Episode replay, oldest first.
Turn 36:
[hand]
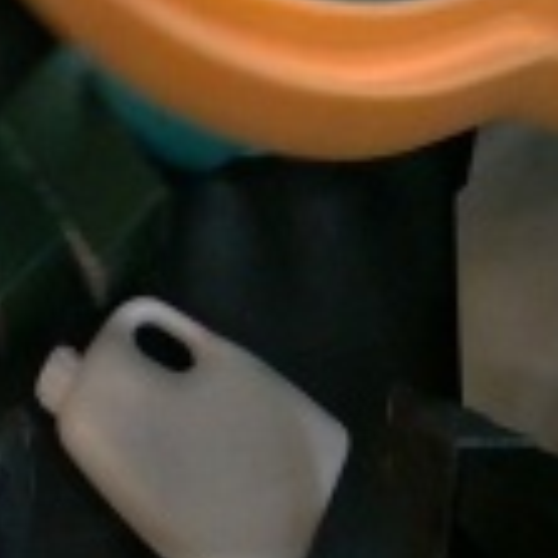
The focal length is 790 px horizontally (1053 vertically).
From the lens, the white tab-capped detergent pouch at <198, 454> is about 18 cm away.
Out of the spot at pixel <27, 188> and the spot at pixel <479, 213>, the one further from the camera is the spot at pixel <479, 213>.
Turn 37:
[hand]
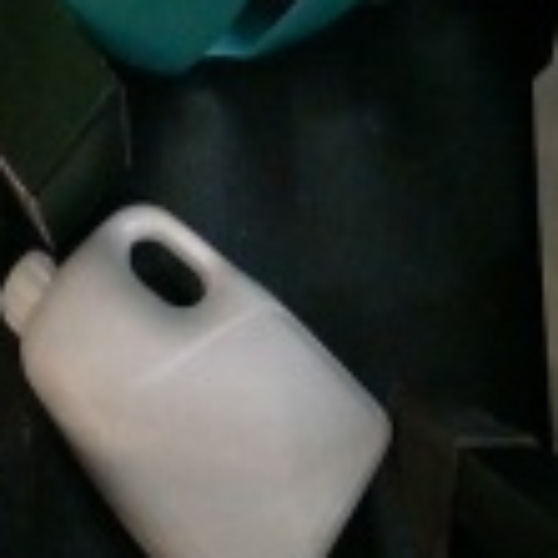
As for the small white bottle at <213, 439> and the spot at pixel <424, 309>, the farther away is the spot at pixel <424, 309>.
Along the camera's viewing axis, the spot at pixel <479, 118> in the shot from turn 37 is 19 cm out.
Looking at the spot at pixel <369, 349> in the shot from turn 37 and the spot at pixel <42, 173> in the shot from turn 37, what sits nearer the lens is the spot at pixel <42, 173> in the shot from turn 37.
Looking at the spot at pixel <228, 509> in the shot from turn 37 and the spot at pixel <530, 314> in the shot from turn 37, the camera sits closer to the spot at pixel <228, 509> in the shot from turn 37.
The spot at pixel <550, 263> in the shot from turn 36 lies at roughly 19 cm from the camera.
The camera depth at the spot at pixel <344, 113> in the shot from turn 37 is 18 cm.
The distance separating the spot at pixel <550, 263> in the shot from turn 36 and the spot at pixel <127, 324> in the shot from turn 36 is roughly 10 cm.
